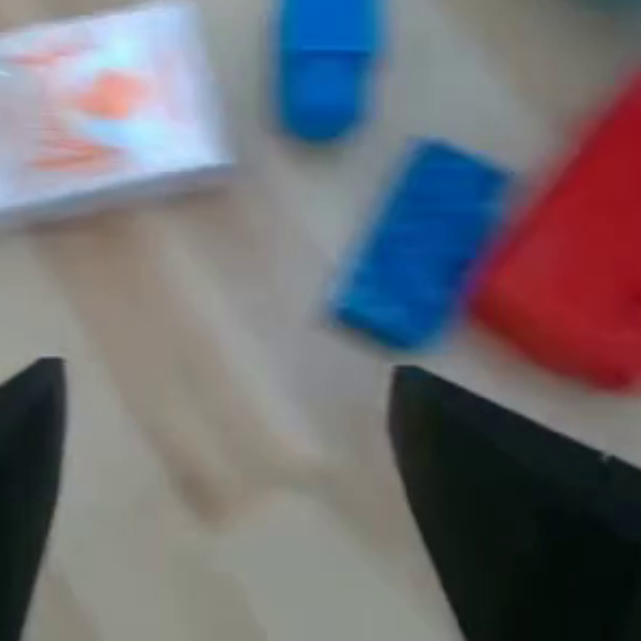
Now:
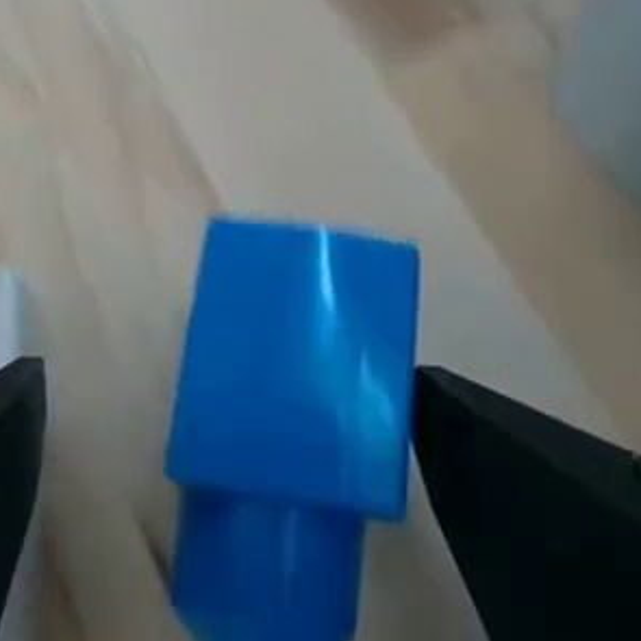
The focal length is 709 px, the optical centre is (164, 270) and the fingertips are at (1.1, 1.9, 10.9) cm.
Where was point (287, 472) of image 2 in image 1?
[334, 41]
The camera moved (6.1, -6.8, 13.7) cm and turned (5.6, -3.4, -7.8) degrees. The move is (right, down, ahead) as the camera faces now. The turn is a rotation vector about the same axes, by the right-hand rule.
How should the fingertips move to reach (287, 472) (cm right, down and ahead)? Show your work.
In image 1: (334, 41)
Lens distortion: small
With the camera's turn undone = (334, 41) rotated by (-5.6, 3.4, 7.8) degrees = (399, 140)
Parallax in y = 140 - 472 = -332 px
Pixels from centre = 140 - 270 = -130 px
Depth = (focal length * move down - pixels from centre * move ahead) / parallax = (709 * (-6.8) - (-130) * 13.7) / (-332) = (-4821.2 - (-1781)) / (-332) = -3040.2 / (-332) = 9.2 cm
Right of the camera = (x - centre x) * depth / focal length = (287 - 164) * 9.2 / 709 = 1.6 cm
Down from the camera = (y - centre y) * depth / focal length = (472 - 270) * 9.2 / 709 = 2.6 cm
From the fingertips = (right, down, depth) - fingertips = (1.6, 2.6, 9.2) - (1.1, 1.9, 10.9) = (0.5, 0.7, -1.7) cm
Between the fingers? yes
